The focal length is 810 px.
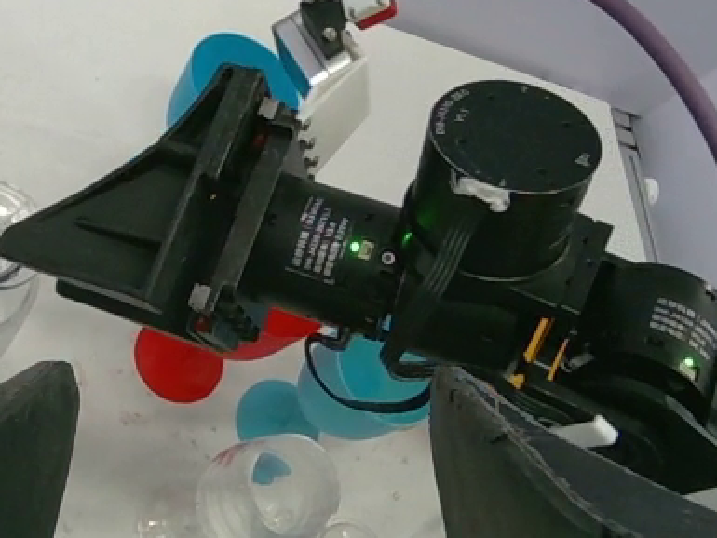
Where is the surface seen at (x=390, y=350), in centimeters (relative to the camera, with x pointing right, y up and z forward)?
(1.1, -3.1, 30.8)

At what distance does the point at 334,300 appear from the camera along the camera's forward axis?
0.32 metres

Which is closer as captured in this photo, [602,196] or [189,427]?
[189,427]

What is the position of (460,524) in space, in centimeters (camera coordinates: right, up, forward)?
(1.5, -3.9, 12.4)

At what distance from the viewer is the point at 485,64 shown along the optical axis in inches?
39.22

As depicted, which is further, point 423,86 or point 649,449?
point 423,86

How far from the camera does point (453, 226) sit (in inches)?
10.65

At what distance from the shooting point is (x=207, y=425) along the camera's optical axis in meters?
0.62

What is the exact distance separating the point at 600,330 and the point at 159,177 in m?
0.18

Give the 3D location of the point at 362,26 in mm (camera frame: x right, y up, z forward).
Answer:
(1, 102, 344)

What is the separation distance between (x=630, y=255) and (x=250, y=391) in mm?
555

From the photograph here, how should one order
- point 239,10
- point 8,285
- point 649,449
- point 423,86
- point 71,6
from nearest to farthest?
point 649,449 → point 8,285 → point 71,6 → point 239,10 → point 423,86

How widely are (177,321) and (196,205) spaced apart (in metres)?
0.05

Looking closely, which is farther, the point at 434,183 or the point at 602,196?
the point at 602,196

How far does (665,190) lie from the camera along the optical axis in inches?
43.66

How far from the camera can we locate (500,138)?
26.1 centimetres

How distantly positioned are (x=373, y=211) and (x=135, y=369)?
34.8cm

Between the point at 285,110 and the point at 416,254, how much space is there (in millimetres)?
80

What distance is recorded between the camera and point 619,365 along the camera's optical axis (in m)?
0.29

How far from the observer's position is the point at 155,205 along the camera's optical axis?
1.028 feet

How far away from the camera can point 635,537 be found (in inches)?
2.88

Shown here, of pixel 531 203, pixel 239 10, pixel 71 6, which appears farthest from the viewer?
pixel 239 10

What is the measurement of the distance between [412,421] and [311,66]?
28.5 cm
